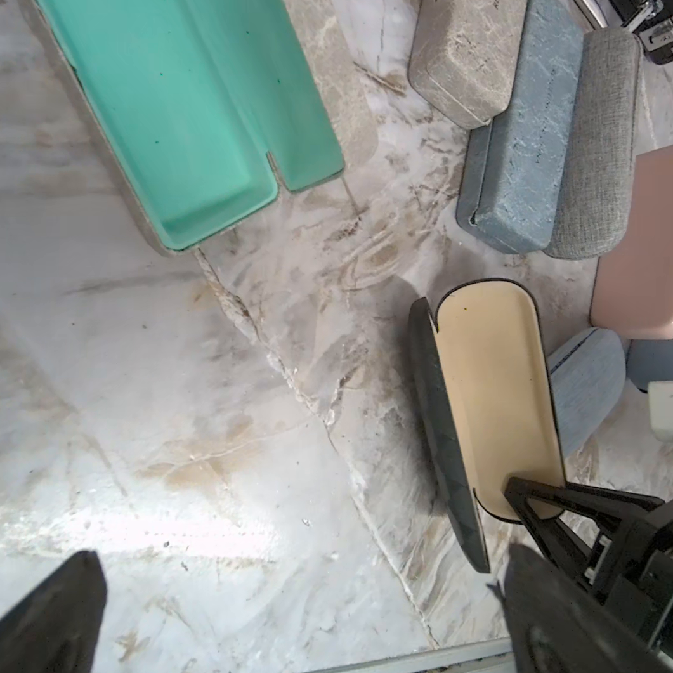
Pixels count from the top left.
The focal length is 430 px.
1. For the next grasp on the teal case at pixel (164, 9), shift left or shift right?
left
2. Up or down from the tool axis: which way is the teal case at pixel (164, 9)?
up
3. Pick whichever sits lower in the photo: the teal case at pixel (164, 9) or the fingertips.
the fingertips
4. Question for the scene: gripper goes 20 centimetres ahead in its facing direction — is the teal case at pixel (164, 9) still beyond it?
no
